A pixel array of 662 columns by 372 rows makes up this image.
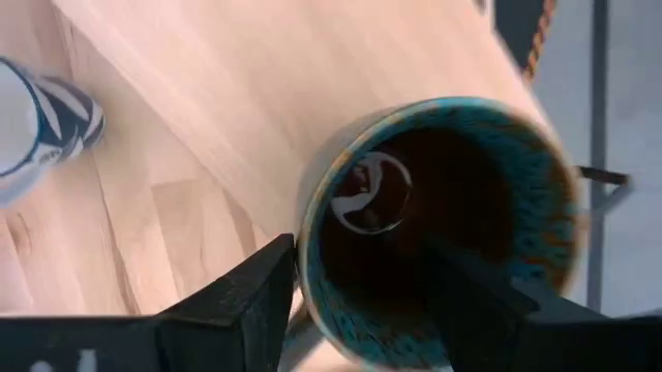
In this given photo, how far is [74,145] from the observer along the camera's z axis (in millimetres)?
264

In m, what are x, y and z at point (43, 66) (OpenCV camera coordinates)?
(-0.264, -0.113, 0.309)

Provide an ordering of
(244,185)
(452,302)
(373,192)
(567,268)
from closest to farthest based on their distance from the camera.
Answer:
(452,302) < (567,268) < (373,192) < (244,185)

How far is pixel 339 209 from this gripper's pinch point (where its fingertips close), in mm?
69

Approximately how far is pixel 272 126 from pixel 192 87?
0.168 feet

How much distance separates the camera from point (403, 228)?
0.170 m

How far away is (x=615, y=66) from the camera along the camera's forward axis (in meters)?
1.187

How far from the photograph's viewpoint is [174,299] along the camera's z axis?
1.187 ft

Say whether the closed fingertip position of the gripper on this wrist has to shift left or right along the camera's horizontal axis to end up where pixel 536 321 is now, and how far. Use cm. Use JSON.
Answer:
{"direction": "right", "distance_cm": 2.5}

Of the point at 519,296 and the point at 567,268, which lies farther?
the point at 567,268

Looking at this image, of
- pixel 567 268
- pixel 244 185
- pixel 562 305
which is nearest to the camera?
pixel 562 305

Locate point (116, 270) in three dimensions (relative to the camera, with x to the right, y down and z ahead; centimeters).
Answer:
(-22.2, 8.6, 34.8)

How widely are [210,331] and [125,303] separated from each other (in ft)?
1.250

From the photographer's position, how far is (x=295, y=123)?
0.687 feet

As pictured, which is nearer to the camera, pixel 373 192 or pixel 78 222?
pixel 373 192

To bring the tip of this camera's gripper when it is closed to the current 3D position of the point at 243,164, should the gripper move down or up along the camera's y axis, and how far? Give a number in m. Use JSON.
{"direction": "up", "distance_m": 0.033}

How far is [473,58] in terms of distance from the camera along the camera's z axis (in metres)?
0.222

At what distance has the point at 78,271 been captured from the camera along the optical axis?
342mm

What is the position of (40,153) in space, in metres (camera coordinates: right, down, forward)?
(-0.196, -0.024, 0.227)

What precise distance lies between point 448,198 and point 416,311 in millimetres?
56

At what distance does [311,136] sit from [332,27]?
0.067 m

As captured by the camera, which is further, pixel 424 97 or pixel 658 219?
pixel 658 219

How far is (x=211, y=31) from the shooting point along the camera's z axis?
0.193 meters

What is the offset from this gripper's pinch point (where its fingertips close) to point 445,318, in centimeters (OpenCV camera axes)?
(2.0, 1.6, -2.1)

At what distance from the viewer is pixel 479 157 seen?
0.436 ft

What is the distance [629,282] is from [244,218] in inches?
70.78

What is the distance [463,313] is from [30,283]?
428mm
